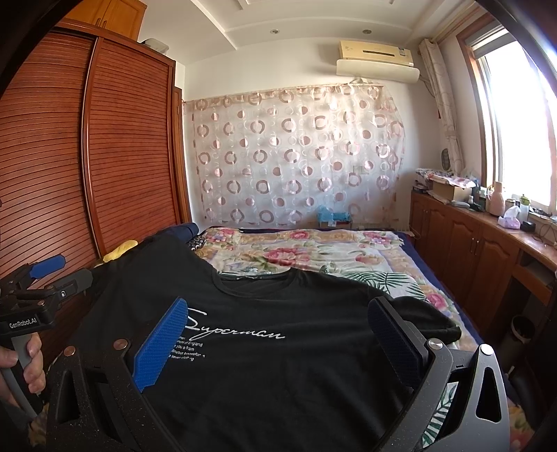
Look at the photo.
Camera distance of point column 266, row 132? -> 192 cm
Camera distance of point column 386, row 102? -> 161 cm
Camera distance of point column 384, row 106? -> 163 cm
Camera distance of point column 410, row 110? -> 158 cm
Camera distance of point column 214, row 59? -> 174 cm
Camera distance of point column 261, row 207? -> 216 cm
